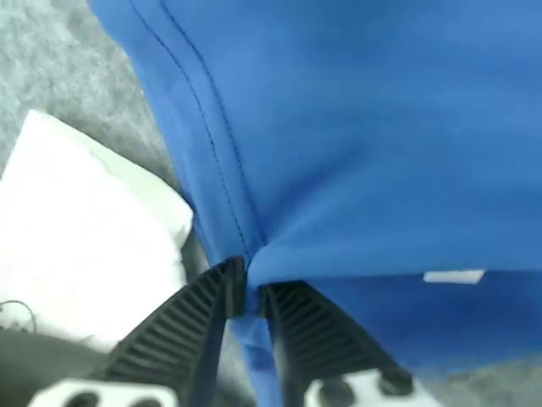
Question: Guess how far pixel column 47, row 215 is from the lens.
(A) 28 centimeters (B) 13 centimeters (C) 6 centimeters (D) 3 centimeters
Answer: (B) 13 centimeters

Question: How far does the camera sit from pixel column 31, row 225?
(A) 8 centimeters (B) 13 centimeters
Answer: (B) 13 centimeters

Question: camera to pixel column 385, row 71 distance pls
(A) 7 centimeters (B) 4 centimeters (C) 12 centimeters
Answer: (C) 12 centimeters

